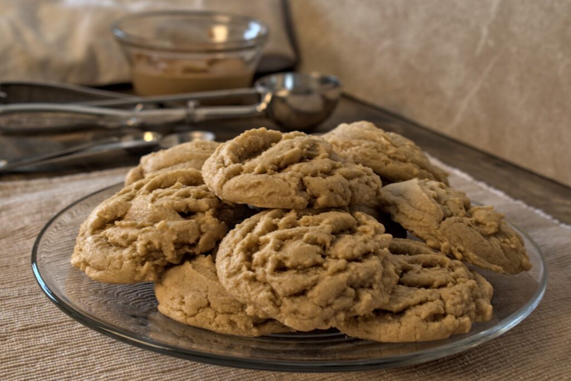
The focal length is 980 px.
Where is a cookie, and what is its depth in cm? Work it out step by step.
Location: (288, 172)
Edges: (206, 162), (380, 184)
Span in the image = sqrt((380 - 206)^2 + (184 - 162)^2) = 175 px
True span: about 7.1 cm
Depth = focal length * true span / span in the image = 980 * 7.1 / 175 = 39.8 cm
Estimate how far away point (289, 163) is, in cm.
39.9
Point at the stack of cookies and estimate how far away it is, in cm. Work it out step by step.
Location: (304, 238)
Edges: (85, 221), (523, 252)
Span in the image = sqrt((523 - 85)^2 + (252 - 221)^2) = 439 px
True span: about 17.6 cm
Depth = focal length * true span / span in the image = 980 * 17.6 / 439 = 39.3 cm
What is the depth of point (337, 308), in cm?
35.5
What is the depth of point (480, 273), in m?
0.406
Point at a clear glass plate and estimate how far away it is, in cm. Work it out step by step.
Location: (247, 352)
Edges: (40, 284), (516, 324)
Span in the image = sqrt((516 - 40)^2 + (324 - 284)^2) = 478 px
True span: about 17.9 cm
Depth = focal length * true span / span in the image = 980 * 17.9 / 478 = 36.7 cm
